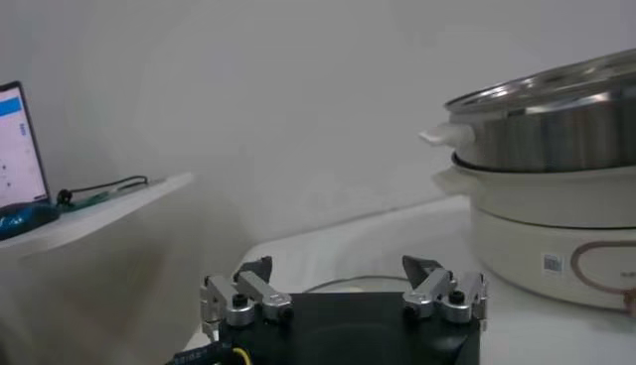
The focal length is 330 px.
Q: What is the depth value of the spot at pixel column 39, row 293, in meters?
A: 0.870 m.
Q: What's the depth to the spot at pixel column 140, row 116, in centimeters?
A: 73.4 cm.
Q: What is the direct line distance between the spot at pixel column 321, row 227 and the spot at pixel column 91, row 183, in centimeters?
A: 56.4 cm.
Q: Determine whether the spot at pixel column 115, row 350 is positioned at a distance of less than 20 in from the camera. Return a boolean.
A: False
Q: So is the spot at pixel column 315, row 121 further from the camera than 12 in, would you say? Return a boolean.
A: True
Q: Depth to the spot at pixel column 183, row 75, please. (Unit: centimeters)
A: 70.6 cm.
